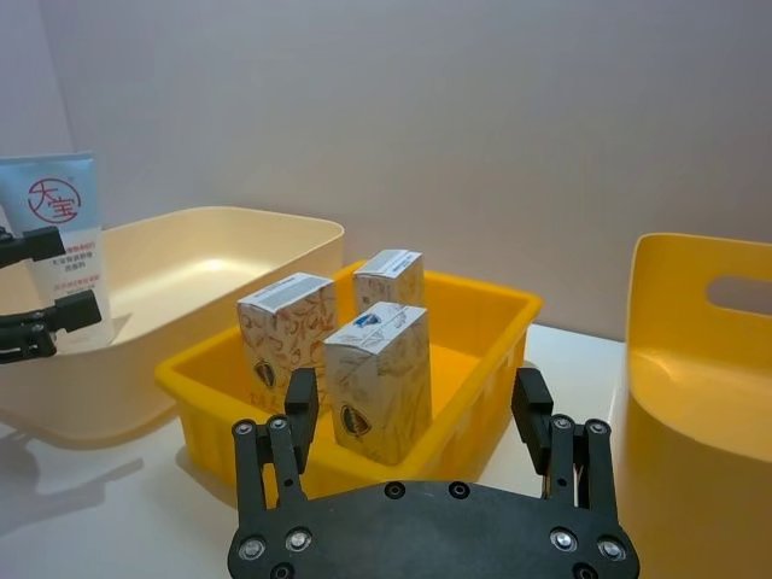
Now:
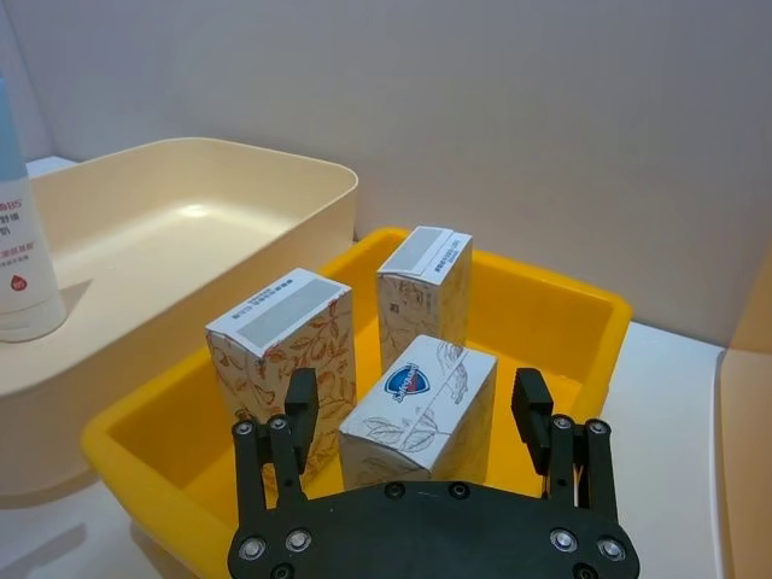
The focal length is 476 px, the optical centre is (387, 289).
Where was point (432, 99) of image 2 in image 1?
[397, 168]
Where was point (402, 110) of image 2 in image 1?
[376, 177]
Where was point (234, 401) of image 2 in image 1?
[254, 355]
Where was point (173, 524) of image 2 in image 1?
[218, 408]
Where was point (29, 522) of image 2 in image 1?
[102, 457]
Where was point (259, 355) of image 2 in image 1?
[273, 312]
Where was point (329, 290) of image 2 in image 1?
[319, 282]
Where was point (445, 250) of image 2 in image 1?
[401, 260]
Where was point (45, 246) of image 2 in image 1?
[105, 281]
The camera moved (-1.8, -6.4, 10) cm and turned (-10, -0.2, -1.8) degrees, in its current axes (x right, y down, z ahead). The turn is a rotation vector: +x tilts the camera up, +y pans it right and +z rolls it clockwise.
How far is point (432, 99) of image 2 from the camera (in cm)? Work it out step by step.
In image 1: (397, 168)
Lens distortion: small
Without the rotation = (397, 168) rotated by (10, 0.2, 1.8) degrees = (405, 75)
Disparity in x = 405 − 432 = -27 px
Pixels from centre = 405 − 387 = 18 px
Depth = (focal length × move right − pixels from centre × move ahead) / disparity = (476 × (-1.8) − 18 × 10) / (-27) = (-856.8 − 180) / (-27) = -1036.8 / (-27) = 38.4 cm
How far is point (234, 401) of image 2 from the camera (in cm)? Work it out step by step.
In image 1: (254, 355)
Lens distortion: small
Without the rotation = (254, 355) rotated by (10, 0.2, 1.8) degrees = (256, 267)
Disparity in y = 267 − 401 = -134 px
Pixels from centre = 267 − 289 = -22 px
Depth = (focal length × move down − pixels from centre × move ahead) / disparity = (476 × (-6.4) − (-22) × 10) / (-134) = (-3046.4 − (-220)) / (-134) = -2826.4 / (-134) = 21.1 cm
